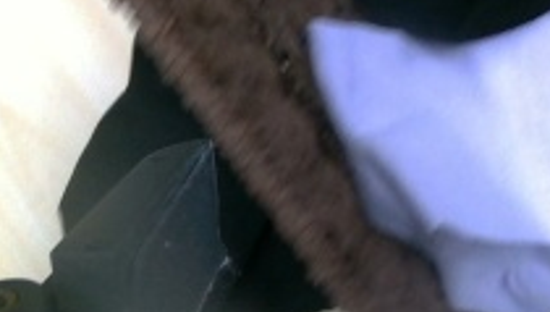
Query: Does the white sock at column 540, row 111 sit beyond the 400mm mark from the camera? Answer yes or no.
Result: No.
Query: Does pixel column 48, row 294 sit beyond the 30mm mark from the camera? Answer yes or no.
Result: Yes.
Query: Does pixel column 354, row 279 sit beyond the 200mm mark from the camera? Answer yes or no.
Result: No.
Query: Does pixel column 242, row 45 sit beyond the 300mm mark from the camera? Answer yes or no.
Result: No.
